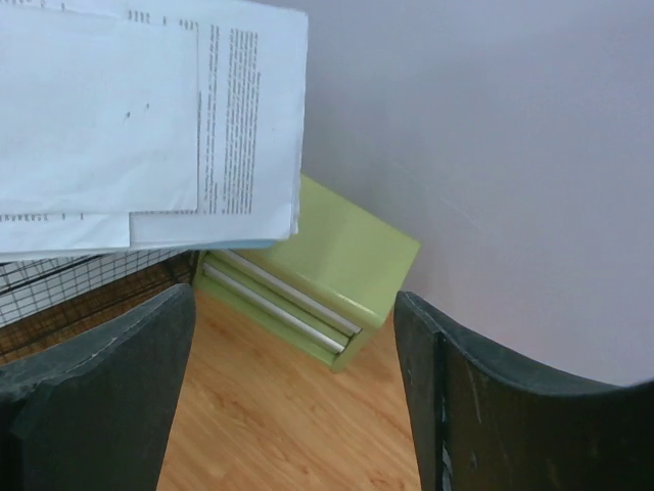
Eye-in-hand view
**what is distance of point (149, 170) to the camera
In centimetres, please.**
36 cm

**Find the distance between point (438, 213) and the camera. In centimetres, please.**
66 cm

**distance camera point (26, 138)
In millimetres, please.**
313 mm

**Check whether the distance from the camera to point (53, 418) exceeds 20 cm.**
No

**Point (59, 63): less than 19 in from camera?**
Yes

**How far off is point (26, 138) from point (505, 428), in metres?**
0.37 m

